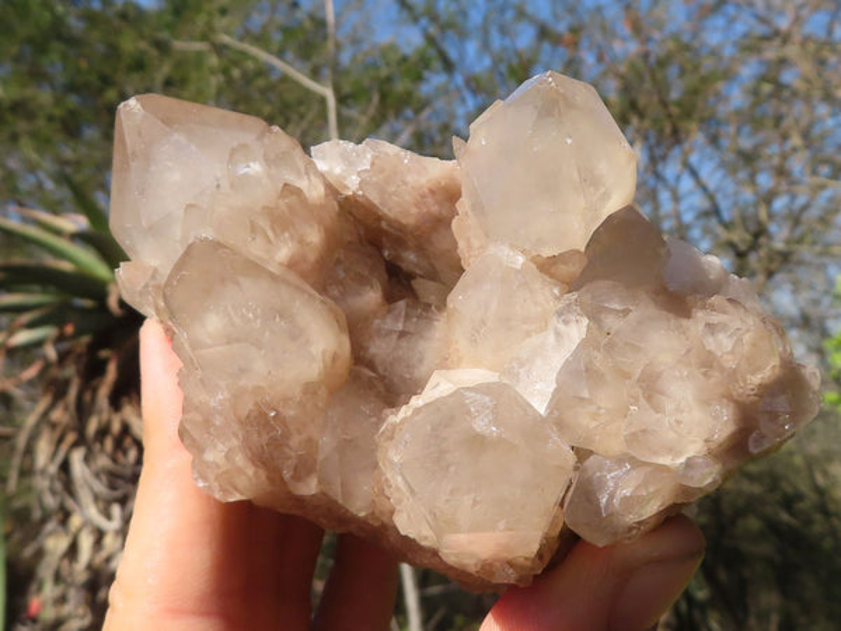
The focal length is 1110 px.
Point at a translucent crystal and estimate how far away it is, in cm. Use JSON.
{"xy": [442, 342], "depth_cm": 21.0}
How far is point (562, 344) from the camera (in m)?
0.20
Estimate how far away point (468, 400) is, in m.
0.19
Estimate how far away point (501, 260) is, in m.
0.20
